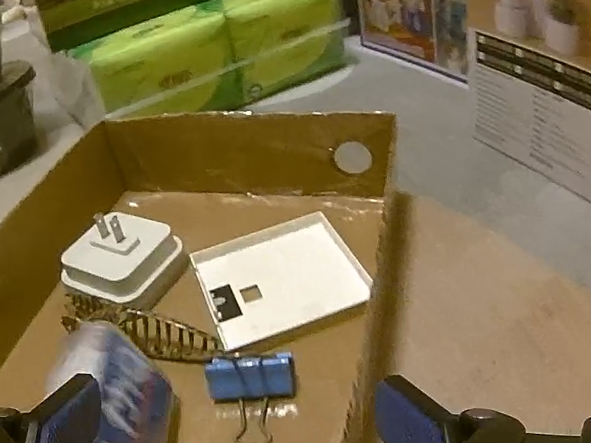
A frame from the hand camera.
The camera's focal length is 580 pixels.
Input: On which side should I place a label so it stays clear of the adapter, right or left?
Output: Right
Input: After a horizontal flip of this frame, like a selfie preview, where would the adapter appear: right or left?
Output: Right
